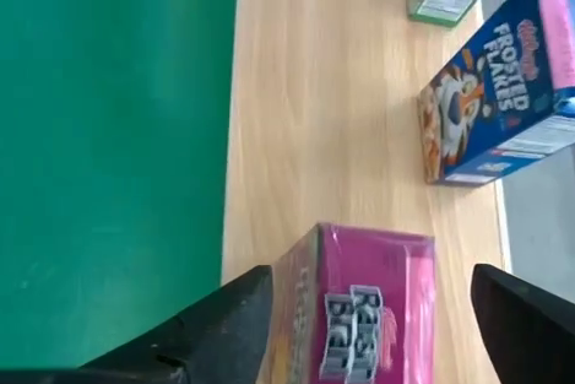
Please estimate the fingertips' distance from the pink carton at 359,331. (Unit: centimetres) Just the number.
1.5
